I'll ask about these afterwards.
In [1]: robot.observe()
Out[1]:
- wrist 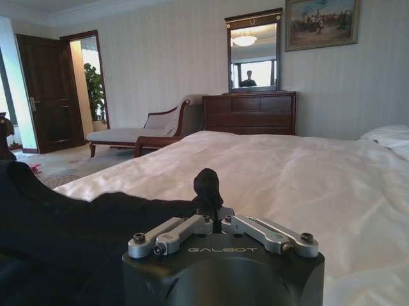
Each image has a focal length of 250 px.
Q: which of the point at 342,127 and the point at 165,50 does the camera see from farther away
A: The point at 165,50, it's more distant.
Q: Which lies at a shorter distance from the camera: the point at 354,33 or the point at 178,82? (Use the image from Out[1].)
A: That would be the point at 354,33.
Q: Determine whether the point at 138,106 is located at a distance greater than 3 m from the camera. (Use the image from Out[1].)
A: yes
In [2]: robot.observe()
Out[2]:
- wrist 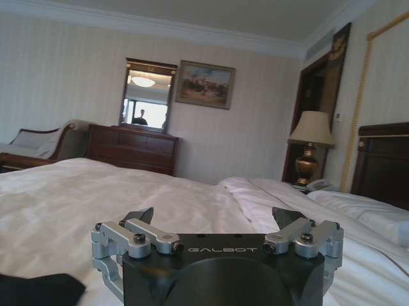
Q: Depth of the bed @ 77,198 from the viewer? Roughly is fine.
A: Approximately 0.9 m.
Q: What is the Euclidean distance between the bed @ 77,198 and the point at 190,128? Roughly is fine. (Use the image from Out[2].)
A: 2.9 m
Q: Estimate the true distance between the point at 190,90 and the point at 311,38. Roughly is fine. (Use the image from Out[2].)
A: Around 1.8 m.
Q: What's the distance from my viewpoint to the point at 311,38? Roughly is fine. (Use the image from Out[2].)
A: It's about 3.3 m away.
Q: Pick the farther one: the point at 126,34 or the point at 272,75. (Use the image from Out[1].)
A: The point at 126,34, it's more distant.
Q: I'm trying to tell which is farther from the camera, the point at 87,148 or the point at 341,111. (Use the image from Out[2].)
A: The point at 87,148 is the farther one.
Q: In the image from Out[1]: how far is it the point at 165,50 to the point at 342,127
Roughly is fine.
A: Best guess: 2.7 m.
